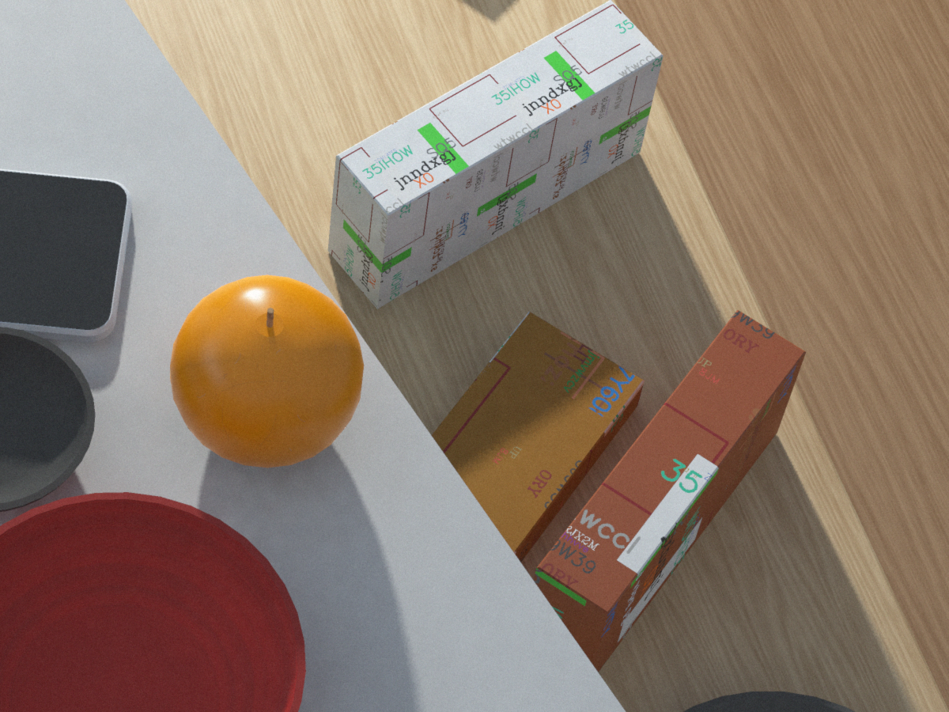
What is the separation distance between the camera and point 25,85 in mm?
1255

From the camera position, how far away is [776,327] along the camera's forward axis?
93.29 inches

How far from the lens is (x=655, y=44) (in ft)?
8.22

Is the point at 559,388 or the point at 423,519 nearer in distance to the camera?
the point at 423,519

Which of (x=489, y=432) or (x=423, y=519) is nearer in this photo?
(x=423, y=519)

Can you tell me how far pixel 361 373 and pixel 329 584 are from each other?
3.26 inches

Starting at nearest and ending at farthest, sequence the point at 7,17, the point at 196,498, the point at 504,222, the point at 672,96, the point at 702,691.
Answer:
1. the point at 196,498
2. the point at 7,17
3. the point at 702,691
4. the point at 504,222
5. the point at 672,96

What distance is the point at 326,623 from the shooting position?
44.77 inches

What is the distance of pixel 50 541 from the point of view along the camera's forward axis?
3.669ft

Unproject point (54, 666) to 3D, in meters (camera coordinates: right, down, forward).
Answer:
(-0.158, 0.117, 1.113)

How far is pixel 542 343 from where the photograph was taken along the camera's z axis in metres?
1.45

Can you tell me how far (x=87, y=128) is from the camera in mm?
1247

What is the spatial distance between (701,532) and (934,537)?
2.917ft

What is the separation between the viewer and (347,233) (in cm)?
146.4

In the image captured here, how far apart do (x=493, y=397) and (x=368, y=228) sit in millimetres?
103

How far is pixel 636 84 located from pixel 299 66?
191 mm

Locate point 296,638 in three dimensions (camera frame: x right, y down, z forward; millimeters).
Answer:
(-66, 105, 1092)
